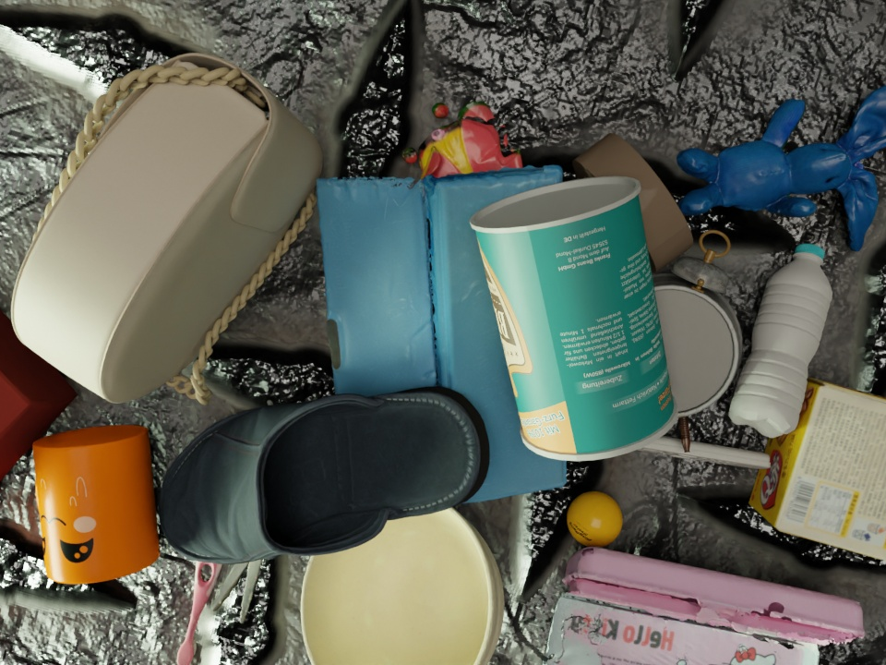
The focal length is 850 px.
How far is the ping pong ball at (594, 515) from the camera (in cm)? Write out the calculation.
Opposite edges: (566, 519), (622, 519)
Physical span across the line of sight ~ 4.1 cm
Span in the image = 622 - 566 = 56 px
Depth = focal length * physical span / span in the image = 850 * 4.1 / 56 = 62.2 cm
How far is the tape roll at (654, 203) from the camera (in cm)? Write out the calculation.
Opposite edges: (592, 146), (683, 253)
Physical span across the line of sight ~ 9.5 cm
Span in the image = sqrt((683 - 592)**2 + (253 - 146)**2) = 140 px
Depth = focal length * physical span / span in the image = 850 * 9.5 / 140 = 57.7 cm
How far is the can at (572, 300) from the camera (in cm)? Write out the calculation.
Opposite edges: (554, 184), (615, 456)
Physical span across the line of sight ~ 16.9 cm
Span in the image = sqrt((615 - 554)**2 + (456 - 184)**2) = 279 px
Depth = focal length * physical span / span in the image = 850 * 16.9 / 279 = 51.5 cm
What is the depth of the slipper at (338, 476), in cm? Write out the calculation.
Opposite edges: (157, 504), (482, 449)
Physical span across the line of sight ~ 22.2 cm
Span in the image = sqrt((482 - 157)**2 + (504 - 449)**2) = 330 px
Depth = focal length * physical span / span in the image = 850 * 22.2 / 330 = 57.2 cm
